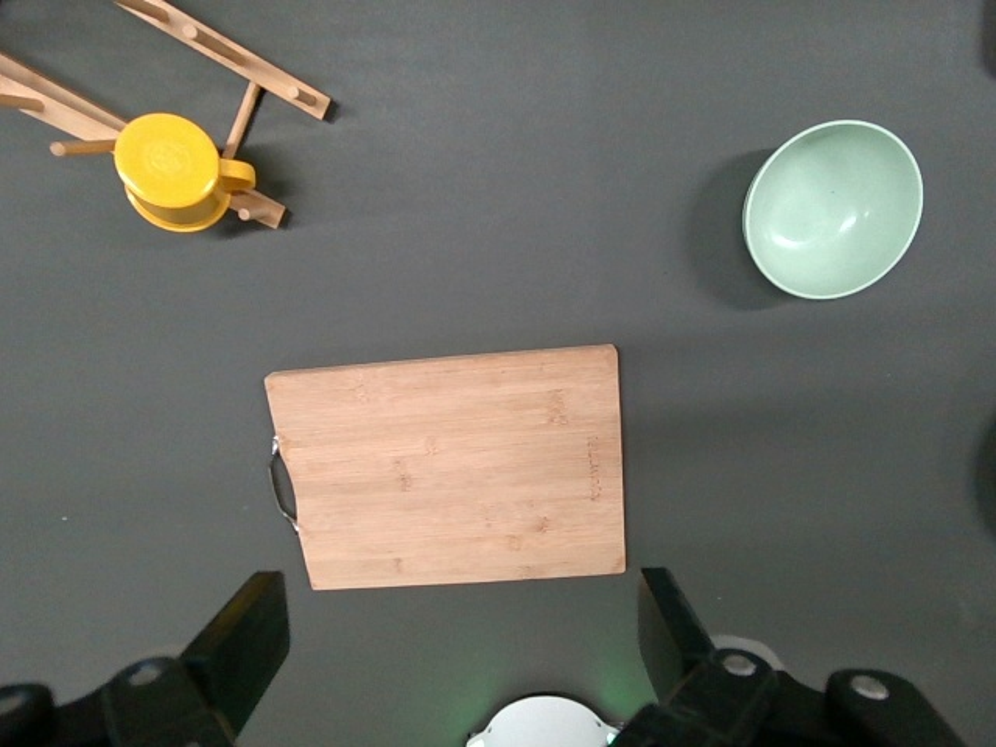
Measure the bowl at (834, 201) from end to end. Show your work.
Actual span ≈ 13.1 cm
Edges: (776, 151), (891, 266)
Apparent span = √((891 − 776)² + (266 − 151)²) = 163 px
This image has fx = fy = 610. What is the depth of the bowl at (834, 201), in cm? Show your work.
Distance = focal length × actual span / apparent span = 610 × 13.1 / 163 = 49.0 cm
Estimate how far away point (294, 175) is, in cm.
52.4
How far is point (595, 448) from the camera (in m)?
0.57
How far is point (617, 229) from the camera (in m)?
0.53
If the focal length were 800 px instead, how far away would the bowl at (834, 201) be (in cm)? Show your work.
Distance = focal length × actual span / apparent span = 800 × 13.1 / 163 = 64.3 cm
